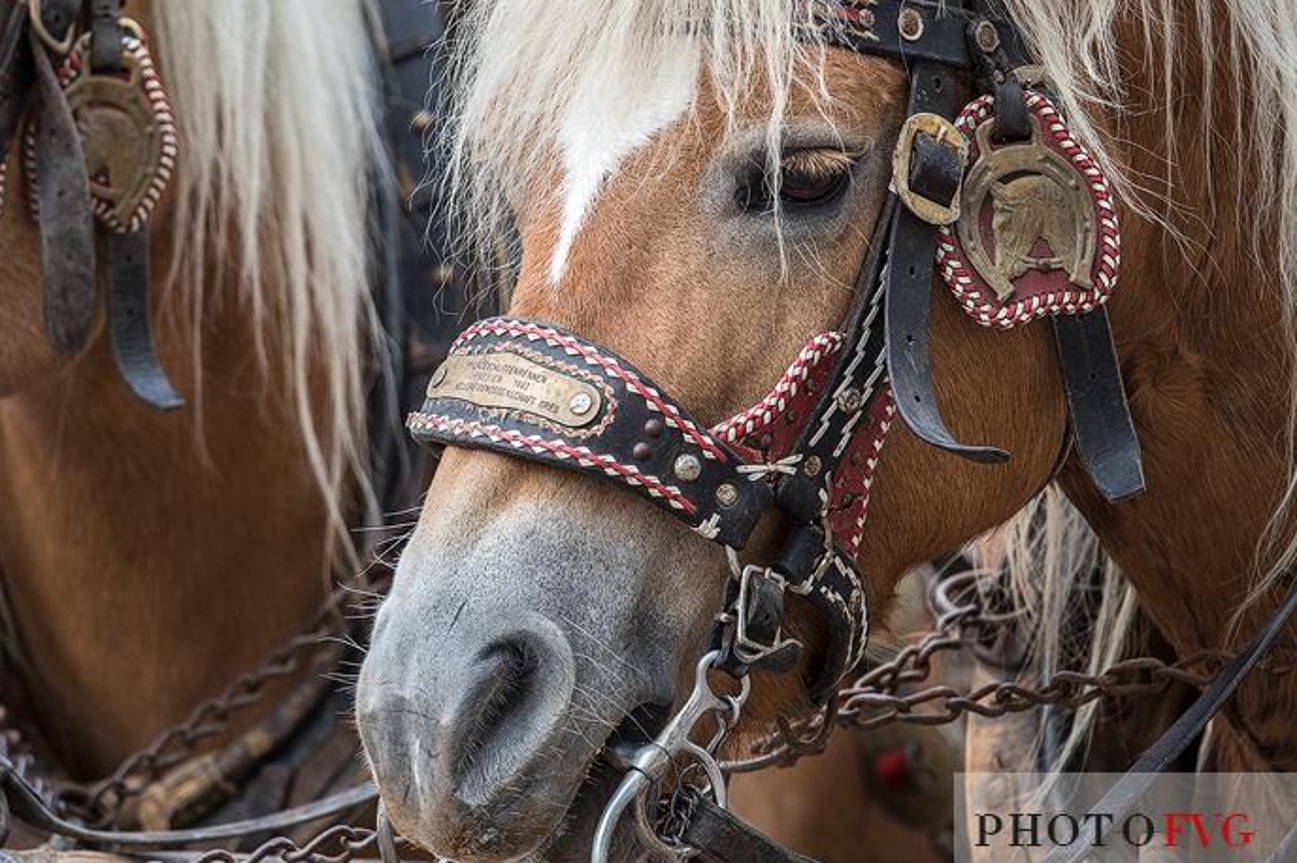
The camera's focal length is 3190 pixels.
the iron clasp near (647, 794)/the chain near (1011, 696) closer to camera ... the iron clasp
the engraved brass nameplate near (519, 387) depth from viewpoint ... 1.51 m
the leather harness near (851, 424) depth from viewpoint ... 1.54 m
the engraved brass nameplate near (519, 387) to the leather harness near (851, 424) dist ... 0.16 m
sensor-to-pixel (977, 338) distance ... 1.57 m
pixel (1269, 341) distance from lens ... 1.65 m
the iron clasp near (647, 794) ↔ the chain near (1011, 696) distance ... 0.31 m
